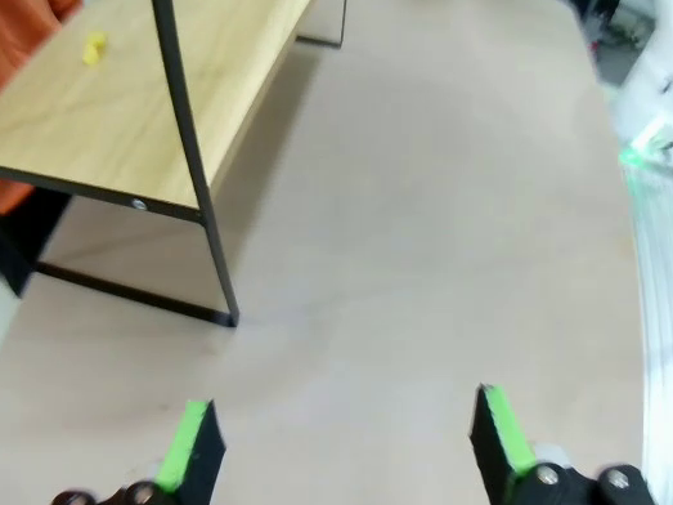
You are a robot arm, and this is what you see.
less depth (point [269, 125] vs point [605, 313]) - Point [605, 313].
larger camera distance point [599, 262] or point [593, 25] - Point [593, 25].
viewer distance to point [5, 40] - 425 mm.
point [629, 223] observed depth - 475 mm.
point [234, 21] depth (from camera) - 322 mm.
point [5, 40] → point [629, 223] length - 784 mm.
point [593, 25] to point [269, 125] dist - 1662 mm.
distance between point [599, 262] and point [605, 313] - 60 mm.
